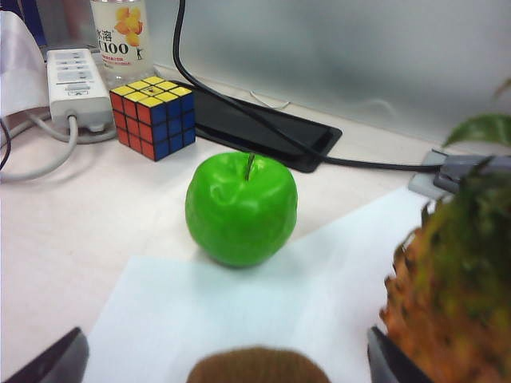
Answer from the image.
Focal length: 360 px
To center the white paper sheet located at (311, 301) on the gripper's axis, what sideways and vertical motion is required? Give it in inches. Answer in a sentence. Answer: The alignment correction needed for the white paper sheet located at (311, 301) in gripper coordinates is 1.6 inches to the right and 4.2 inches down.
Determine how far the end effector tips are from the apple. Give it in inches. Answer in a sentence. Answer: The Euclidean distance from the gripper fingertips to the apple is 5.1 inches.
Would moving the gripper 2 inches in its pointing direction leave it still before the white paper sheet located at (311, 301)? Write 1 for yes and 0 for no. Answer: 1
